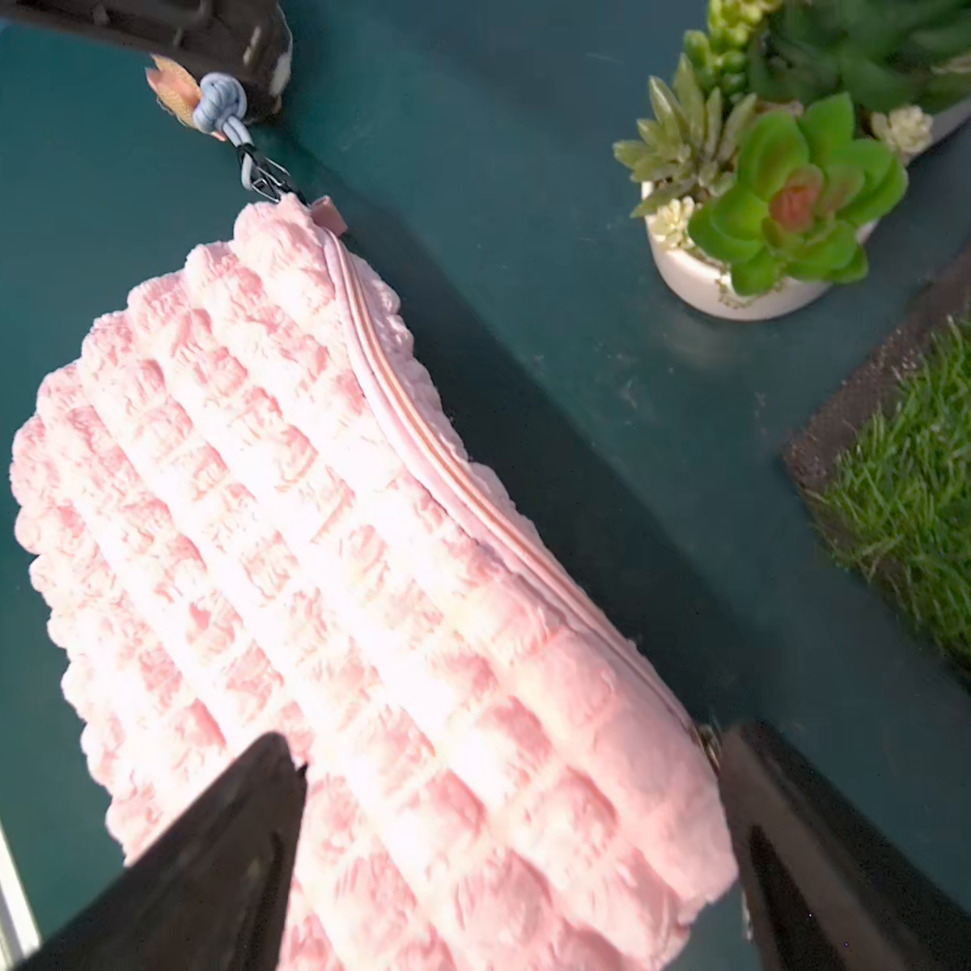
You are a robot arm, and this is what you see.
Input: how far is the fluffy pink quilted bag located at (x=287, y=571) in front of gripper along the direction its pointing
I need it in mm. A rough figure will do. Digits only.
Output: 84
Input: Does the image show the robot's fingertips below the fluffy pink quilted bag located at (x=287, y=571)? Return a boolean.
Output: true
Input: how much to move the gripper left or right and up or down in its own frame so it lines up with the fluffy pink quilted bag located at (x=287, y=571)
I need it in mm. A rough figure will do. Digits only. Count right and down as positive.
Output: [-70, 23]
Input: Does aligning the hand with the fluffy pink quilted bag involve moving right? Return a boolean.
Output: false
